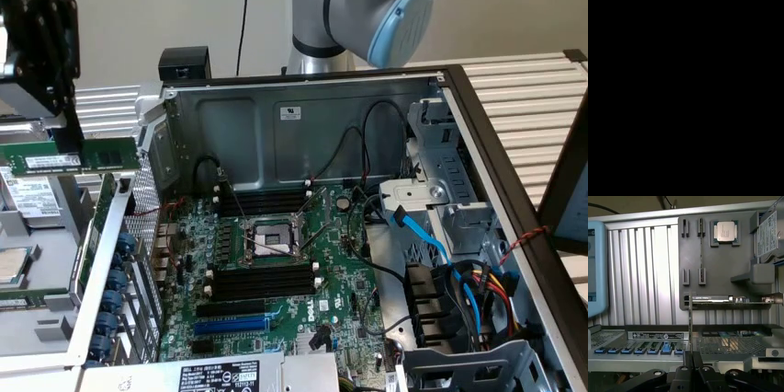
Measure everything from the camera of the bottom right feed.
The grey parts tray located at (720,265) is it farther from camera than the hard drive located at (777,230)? Yes
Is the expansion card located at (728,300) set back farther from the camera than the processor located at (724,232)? No
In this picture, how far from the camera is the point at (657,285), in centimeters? 38.1 cm
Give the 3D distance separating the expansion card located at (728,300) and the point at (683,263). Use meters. 0.140 m
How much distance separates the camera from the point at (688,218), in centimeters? 37.0 cm
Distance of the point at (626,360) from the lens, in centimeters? 21.3 cm
